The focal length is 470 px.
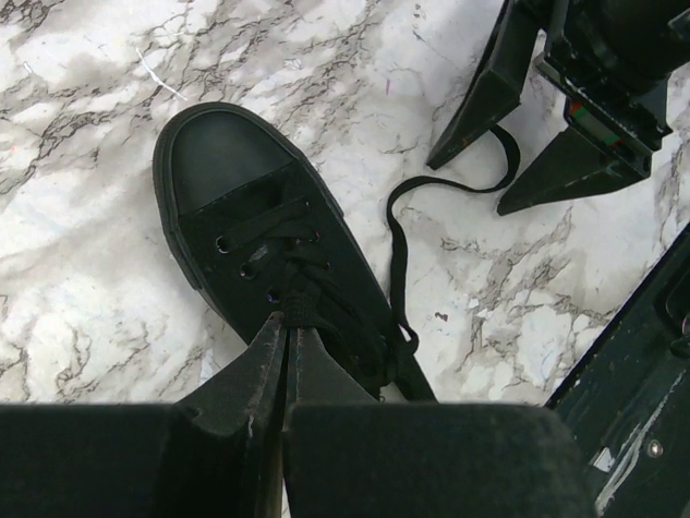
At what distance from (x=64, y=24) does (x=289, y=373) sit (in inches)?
10.10

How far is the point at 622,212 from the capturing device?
1.251 ft

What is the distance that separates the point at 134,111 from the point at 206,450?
254 millimetres

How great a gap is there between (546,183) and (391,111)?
0.107 m

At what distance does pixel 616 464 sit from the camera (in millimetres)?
332

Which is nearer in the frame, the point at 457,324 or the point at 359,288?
the point at 359,288

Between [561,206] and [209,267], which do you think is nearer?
[209,267]

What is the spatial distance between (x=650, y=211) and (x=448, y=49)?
0.210 m

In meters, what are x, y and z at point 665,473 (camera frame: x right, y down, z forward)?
(0.226, 0.152, 0.345)

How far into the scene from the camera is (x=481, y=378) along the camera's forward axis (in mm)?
306

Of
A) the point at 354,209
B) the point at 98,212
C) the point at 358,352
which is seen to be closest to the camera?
the point at 358,352

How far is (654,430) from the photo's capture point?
34.9 centimetres

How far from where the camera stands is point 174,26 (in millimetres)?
270

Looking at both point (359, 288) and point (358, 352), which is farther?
point (359, 288)

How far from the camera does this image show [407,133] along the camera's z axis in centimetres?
31.8

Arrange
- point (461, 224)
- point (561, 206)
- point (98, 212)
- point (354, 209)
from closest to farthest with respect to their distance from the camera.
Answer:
1. point (98, 212)
2. point (354, 209)
3. point (461, 224)
4. point (561, 206)

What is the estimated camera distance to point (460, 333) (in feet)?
1.003

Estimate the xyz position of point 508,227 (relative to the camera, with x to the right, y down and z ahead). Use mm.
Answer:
(113, -22, 336)

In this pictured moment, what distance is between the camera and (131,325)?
23.3 cm

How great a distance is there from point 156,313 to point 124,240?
42 mm

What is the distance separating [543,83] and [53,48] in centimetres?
33.6

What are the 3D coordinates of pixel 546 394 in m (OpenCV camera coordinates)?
(0.134, 0.090, 0.323)

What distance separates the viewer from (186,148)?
216 millimetres
